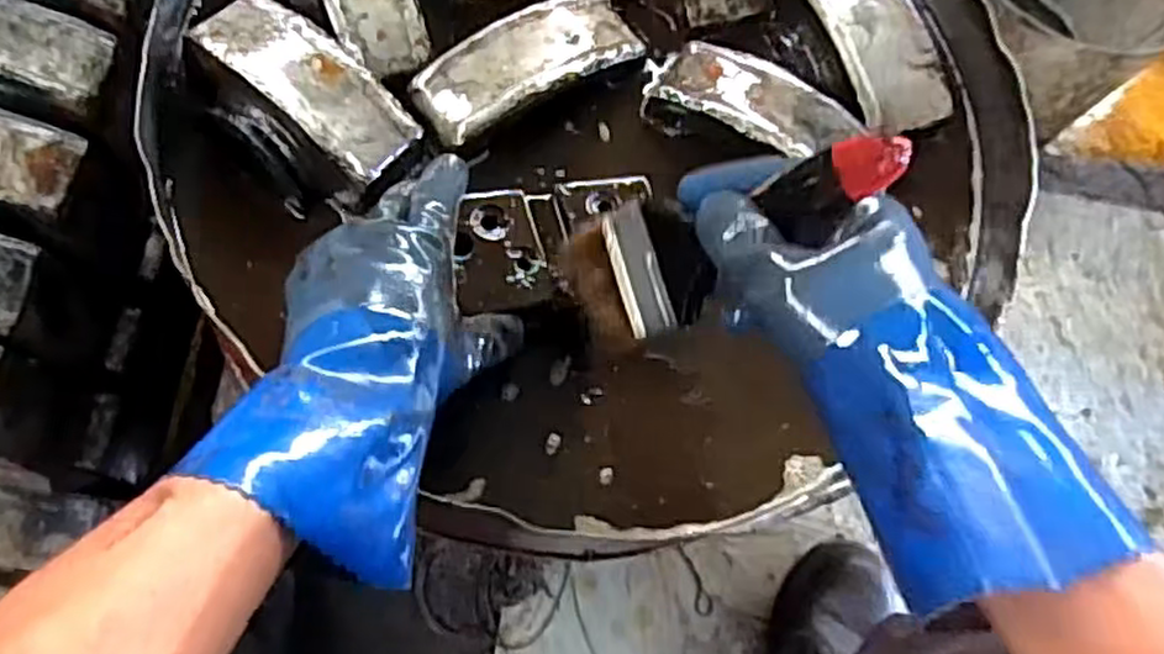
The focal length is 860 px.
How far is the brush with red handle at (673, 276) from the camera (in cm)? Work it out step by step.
Edge pixels: (567, 294), (913, 155)
Actual size ≈ 17.8 cm
Apparent size = √((913 - 567)² + (294 - 155)²) = 373 px
Distance from the camera = focal length · actual size / apparent size = 860 · 17.8 / 373 = 41.0 cm
